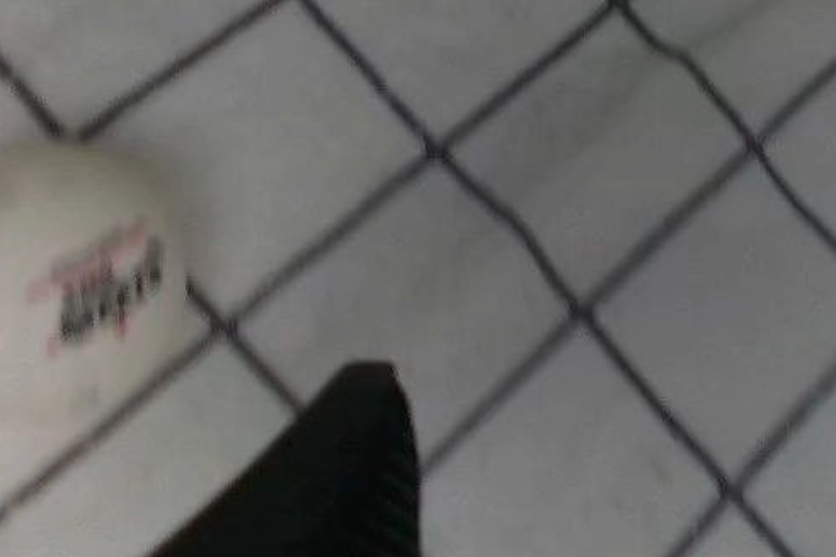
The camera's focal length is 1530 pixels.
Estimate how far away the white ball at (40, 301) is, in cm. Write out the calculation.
Physical span ≈ 4.0 cm
Opposite edges: (40, 142), (40, 418)
Span in pixels = 418 − 142 = 276 px
Depth = focal length × physical span / span in pixels = 1530 × 4.0 / 276 = 22.2 cm
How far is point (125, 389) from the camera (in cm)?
23.2
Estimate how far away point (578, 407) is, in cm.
26.7
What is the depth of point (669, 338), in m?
0.276
